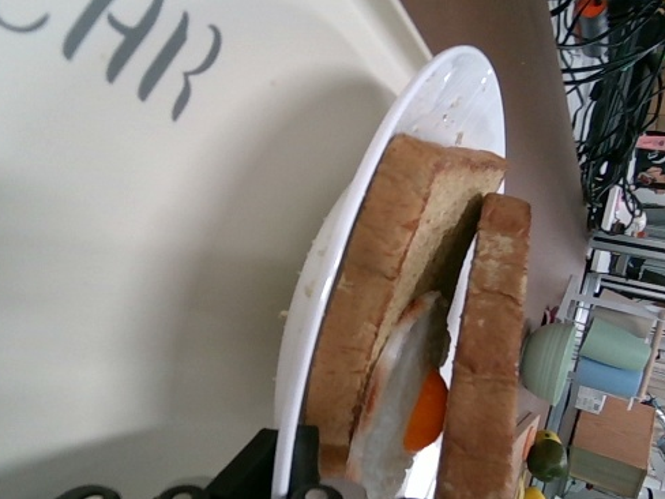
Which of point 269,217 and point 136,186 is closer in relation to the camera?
point 136,186

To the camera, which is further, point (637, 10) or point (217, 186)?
point (637, 10)

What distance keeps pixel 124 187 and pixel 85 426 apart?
6.3 centimetres

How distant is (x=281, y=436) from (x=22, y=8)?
0.353ft

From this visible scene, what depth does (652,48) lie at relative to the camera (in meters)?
0.625

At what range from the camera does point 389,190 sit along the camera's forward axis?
0.526 feet

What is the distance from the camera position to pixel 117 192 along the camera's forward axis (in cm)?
12.9

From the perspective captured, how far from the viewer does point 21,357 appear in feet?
0.380

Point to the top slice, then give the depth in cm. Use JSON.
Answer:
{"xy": [487, 360], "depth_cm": 17.7}

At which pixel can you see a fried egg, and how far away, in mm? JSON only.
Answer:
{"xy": [421, 412], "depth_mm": 190}

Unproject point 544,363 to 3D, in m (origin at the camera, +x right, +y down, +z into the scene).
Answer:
(0.298, 0.161, 0.750)

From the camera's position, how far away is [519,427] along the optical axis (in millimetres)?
888

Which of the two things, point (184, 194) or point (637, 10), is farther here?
point (637, 10)

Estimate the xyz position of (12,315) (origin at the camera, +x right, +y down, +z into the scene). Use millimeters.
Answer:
(-70, 14, 112)

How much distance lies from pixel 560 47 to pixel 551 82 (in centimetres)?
3.9

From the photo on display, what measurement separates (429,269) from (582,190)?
0.890 m

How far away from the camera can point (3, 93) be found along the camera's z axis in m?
0.102

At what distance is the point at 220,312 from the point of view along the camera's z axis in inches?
6.74

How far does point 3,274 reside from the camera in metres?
0.109
